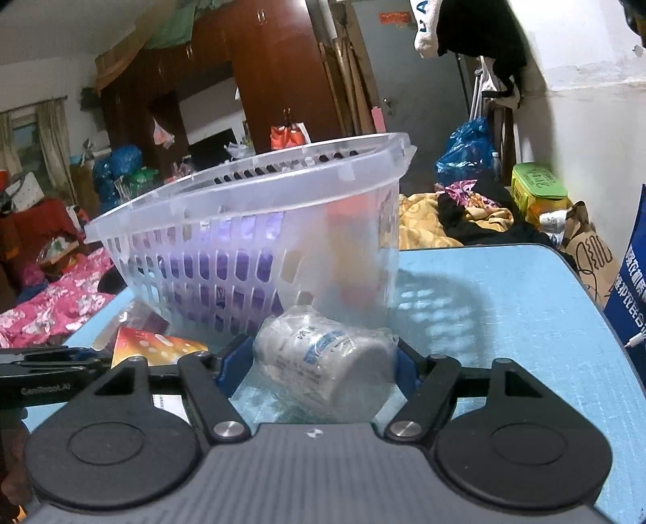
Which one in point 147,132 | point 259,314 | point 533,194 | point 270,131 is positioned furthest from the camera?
point 147,132

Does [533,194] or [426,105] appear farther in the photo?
[426,105]

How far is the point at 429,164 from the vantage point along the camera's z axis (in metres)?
2.368

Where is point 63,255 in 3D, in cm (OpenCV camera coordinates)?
(-234.2, -12.7, 202.0)

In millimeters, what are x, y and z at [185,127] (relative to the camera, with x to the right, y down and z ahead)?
(-1541, -1648, 2963)

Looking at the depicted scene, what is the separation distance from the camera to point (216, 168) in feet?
1.122

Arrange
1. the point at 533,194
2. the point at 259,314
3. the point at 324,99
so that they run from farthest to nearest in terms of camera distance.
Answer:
the point at 324,99 → the point at 533,194 → the point at 259,314

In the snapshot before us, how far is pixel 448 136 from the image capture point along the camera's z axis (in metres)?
2.230

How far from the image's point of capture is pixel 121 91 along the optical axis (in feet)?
7.869

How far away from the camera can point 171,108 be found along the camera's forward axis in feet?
9.064

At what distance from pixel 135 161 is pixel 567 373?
134.09 inches

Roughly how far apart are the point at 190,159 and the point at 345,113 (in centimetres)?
173.2

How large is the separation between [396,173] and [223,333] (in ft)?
0.575

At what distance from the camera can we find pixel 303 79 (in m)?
2.023

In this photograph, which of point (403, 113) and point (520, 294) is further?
point (403, 113)

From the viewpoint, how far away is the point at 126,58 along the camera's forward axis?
2.176 meters

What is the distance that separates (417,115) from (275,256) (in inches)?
100.91

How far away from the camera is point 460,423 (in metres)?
0.055

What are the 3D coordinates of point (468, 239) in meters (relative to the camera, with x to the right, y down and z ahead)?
(0.447, -0.090, 0.828)

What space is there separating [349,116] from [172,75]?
178.2 cm

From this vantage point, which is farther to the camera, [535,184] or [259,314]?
[535,184]

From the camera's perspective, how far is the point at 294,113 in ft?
7.163

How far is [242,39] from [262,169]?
249.8 centimetres
